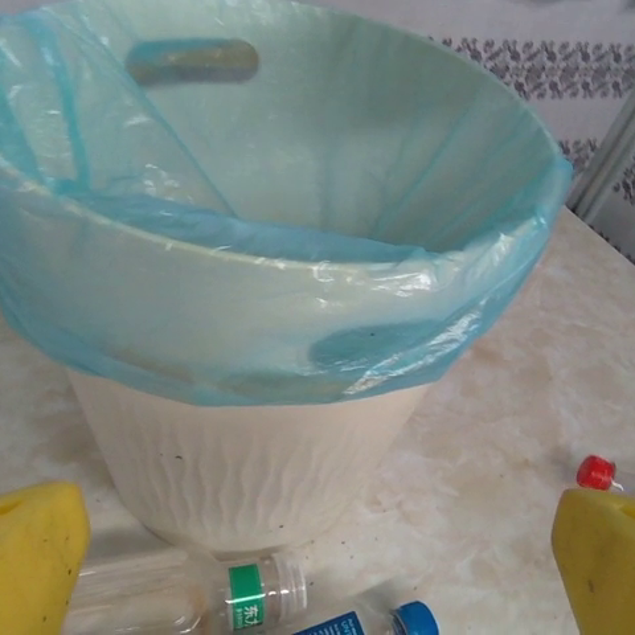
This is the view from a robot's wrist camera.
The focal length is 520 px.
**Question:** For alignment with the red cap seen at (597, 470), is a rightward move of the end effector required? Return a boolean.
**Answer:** true

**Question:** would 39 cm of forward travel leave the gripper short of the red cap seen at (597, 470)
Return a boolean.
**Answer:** false

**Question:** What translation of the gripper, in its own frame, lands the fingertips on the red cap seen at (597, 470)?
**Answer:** right by 23.3 cm, down by 23.0 cm, forward by 26.7 cm

